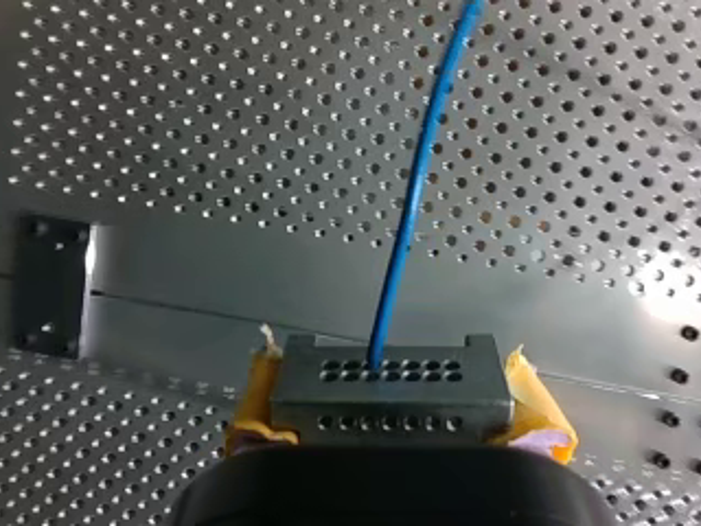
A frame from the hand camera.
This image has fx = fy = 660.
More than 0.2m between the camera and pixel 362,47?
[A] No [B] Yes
[B]
